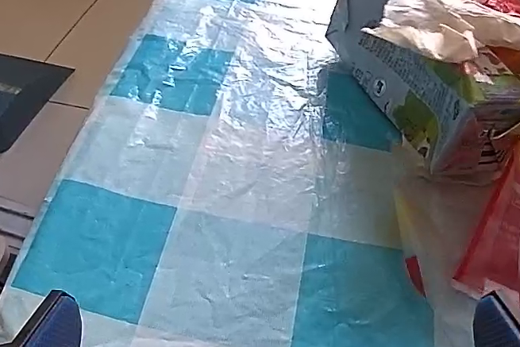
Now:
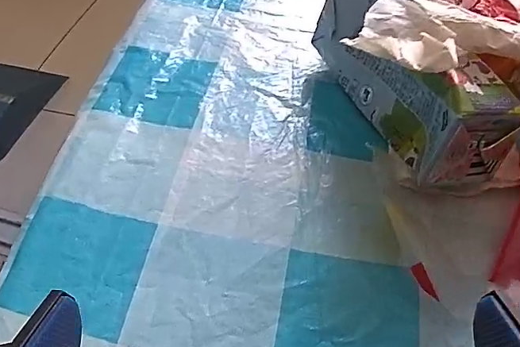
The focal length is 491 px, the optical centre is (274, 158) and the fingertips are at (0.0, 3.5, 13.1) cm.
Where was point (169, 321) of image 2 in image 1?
[189, 303]
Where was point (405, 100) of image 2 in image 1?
[418, 92]
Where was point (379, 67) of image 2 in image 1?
[391, 59]
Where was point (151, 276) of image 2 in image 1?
[171, 258]
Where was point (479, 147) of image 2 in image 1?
[490, 136]
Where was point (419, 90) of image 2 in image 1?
[431, 81]
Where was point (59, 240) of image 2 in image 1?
[78, 222]
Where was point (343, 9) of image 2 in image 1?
[356, 3]
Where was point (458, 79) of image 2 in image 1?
[469, 69]
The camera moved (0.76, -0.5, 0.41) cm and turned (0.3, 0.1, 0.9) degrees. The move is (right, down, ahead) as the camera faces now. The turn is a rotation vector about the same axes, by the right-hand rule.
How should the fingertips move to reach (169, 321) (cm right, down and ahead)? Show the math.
Match in image 1: (189, 303)
Lens distortion: too large to triangulate
Estimated depth ≈ 16.9 cm
Right of the camera ≈ -3.8 cm
Down from the camera ≈ 6.0 cm
From the fingertips = (right, down, depth) - fingertips = (-3.8, 6.0, 16.9) - (0.0, 3.5, 13.1) = (-3.8, 2.5, 3.8) cm
If I closed now, would that point be between the fingertips? no
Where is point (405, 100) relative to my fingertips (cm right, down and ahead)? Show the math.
Match in image 1: (418, 92)
Lens distortion: too large to triangulate
Estimated depth ≈ 21.6 cm
Right of the camera ≈ 6.0 cm
Down from the camera ≈ -2.6 cm
From the fingertips = (right, down, depth) - fingertips = (6.0, -2.6, 21.6) - (0.0, 3.5, 13.1) = (6.0, -6.1, 8.5) cm
If I closed now, would that point be between the fingertips? no
